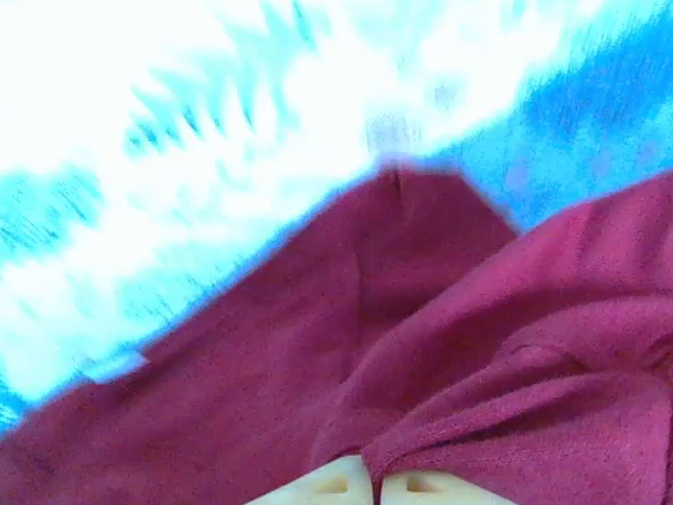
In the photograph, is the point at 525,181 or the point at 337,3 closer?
the point at 525,181

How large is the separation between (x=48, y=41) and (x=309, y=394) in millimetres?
304

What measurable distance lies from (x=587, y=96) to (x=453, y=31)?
9.3 cm

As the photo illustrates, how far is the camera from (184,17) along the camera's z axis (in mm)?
382

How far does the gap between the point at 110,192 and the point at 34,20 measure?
157mm

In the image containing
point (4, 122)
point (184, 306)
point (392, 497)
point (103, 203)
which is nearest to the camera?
point (392, 497)

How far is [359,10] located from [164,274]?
0.689ft

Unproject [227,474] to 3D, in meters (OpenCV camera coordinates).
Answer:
(-0.052, 0.108, 0.263)

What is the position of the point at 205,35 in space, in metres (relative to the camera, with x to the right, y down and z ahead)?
(-0.086, -0.142, 0.374)

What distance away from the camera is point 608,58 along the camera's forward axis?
1.078ft

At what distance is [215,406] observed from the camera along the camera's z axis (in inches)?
11.00

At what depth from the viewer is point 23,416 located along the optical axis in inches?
11.57

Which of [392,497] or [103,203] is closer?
[392,497]

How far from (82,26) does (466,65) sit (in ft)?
0.857

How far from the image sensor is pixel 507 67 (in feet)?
1.100

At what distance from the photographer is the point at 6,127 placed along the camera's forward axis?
0.367m

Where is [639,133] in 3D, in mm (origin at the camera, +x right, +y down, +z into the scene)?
(174, -68, 308)

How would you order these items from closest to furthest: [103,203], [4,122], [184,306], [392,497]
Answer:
[392,497] → [184,306] → [103,203] → [4,122]

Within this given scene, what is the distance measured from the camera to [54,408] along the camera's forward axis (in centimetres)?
29.2

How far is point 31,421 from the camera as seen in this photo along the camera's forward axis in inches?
11.46

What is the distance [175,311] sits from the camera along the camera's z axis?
0.305 m

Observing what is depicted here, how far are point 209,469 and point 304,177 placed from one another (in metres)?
0.167

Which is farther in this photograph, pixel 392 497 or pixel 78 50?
pixel 78 50
